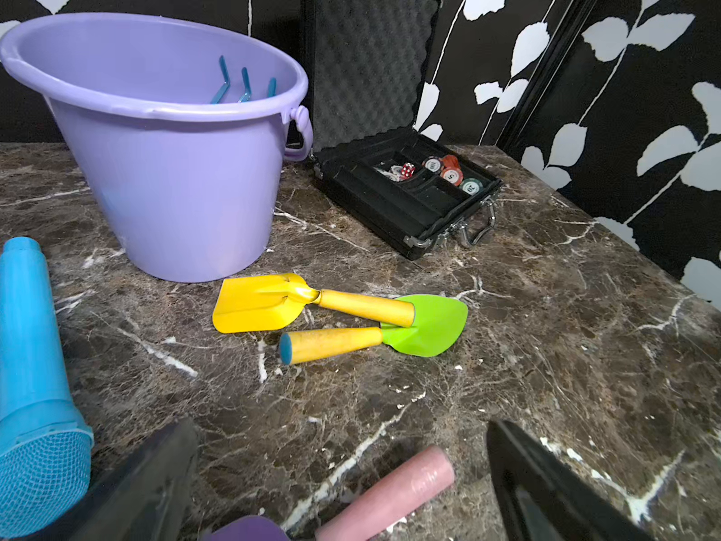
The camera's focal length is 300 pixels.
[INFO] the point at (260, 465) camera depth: 22 centimetres.
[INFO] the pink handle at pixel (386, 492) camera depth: 21 centimetres.
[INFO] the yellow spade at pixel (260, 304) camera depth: 28 centimetres.
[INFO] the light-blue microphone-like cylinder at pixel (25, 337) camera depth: 18 centimetres.
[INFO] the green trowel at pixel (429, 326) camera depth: 33 centimetres.
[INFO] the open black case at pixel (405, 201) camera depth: 48 centimetres.
